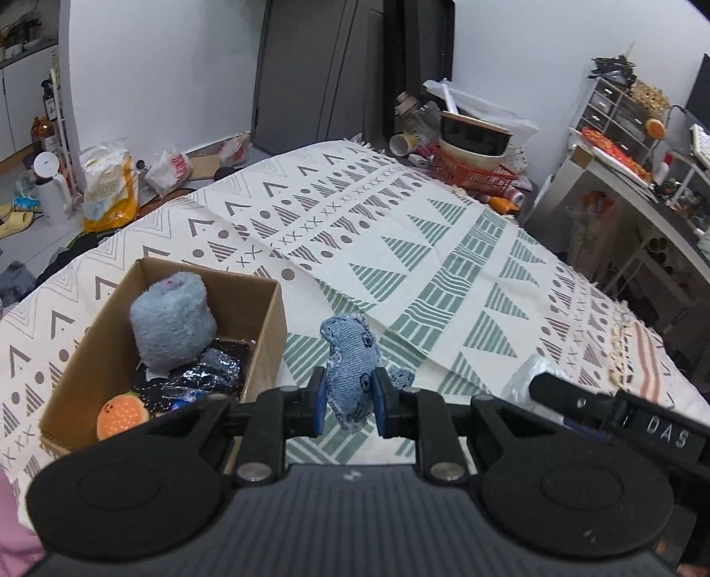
Compute the depth of the spot at pixel (578,239) in camera coordinates. 791 millimetres
What's the camera's distance to the spot at pixel (625,293)? 839 millimetres
What distance is the spot at pixel (558,502) from the camera at? 43 millimetres
